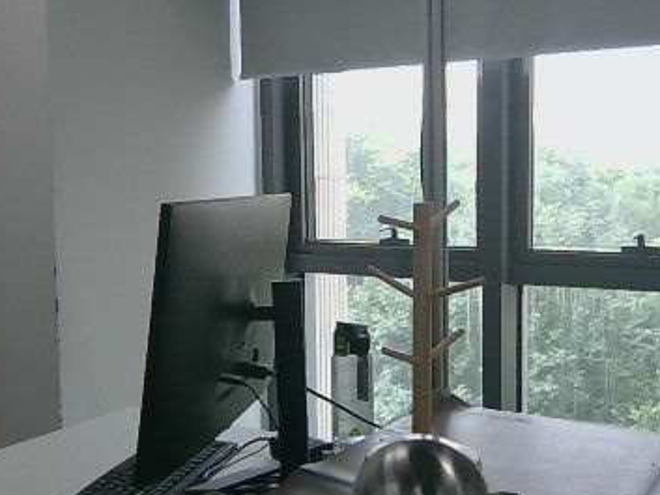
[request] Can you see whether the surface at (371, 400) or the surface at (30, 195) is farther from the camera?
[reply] The surface at (30, 195) is deeper.
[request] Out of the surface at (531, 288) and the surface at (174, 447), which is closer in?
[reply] That's the surface at (174, 447).
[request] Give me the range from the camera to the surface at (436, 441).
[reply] The surface at (436, 441) sits about 0.16 metres away.
